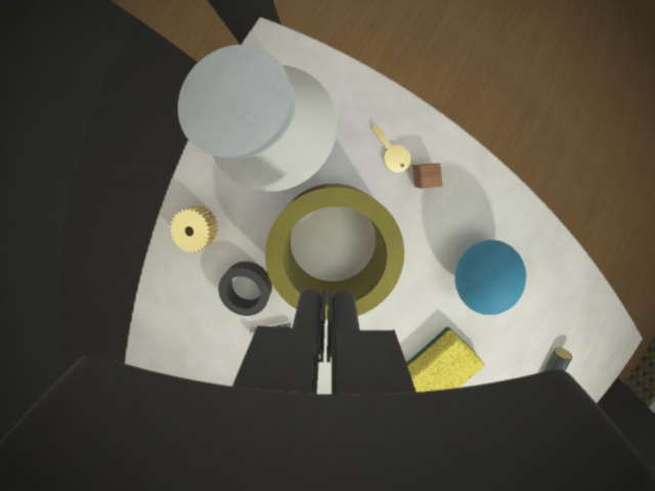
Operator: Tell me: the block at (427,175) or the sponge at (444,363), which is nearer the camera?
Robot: block
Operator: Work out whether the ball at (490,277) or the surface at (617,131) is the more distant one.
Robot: surface at (617,131)
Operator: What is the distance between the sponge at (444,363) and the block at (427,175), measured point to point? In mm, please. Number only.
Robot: 189
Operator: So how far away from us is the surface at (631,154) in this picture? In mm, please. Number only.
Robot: 882
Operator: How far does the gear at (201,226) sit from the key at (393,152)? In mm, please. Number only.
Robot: 173
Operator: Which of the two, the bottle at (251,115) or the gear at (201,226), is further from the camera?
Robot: gear
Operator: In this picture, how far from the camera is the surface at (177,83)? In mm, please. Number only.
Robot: 606
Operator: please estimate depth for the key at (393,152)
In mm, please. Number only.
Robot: 226
